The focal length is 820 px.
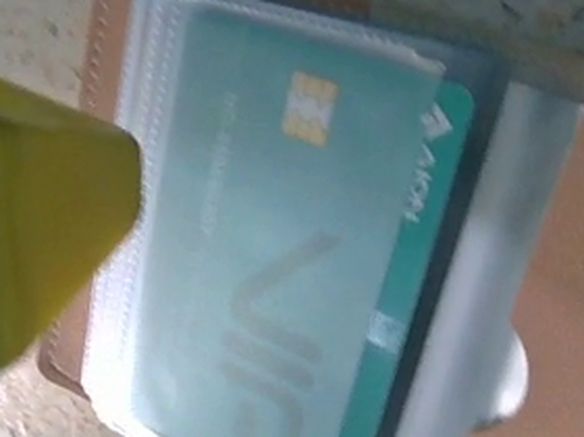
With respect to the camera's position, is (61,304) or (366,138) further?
(366,138)

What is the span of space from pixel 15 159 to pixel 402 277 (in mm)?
68

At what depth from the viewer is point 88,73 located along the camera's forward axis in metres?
0.172

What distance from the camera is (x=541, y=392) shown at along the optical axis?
0.432ft

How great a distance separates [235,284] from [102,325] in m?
0.038

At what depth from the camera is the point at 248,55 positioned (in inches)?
5.58

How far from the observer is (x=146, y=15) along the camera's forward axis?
5.98 inches

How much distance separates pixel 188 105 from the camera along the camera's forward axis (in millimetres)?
150

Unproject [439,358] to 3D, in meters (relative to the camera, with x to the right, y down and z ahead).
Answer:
(0.025, 0.024, 0.142)

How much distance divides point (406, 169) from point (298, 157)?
0.019m

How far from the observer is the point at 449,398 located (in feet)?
0.466

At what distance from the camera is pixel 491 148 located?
131 millimetres

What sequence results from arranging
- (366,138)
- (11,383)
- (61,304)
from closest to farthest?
(61,304)
(366,138)
(11,383)

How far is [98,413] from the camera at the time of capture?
0.180m

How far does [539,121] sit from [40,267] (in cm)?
7.9

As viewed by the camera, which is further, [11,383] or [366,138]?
[11,383]

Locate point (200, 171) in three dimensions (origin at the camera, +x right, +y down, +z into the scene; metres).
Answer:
(-0.017, -0.009, 0.152)

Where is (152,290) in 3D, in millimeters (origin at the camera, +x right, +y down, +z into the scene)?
(-28, 14, 163)

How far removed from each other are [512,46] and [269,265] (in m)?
0.056

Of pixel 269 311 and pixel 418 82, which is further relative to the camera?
pixel 269 311

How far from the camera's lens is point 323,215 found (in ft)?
0.465

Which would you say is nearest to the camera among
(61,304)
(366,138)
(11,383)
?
(61,304)

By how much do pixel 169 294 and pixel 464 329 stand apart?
0.058 m
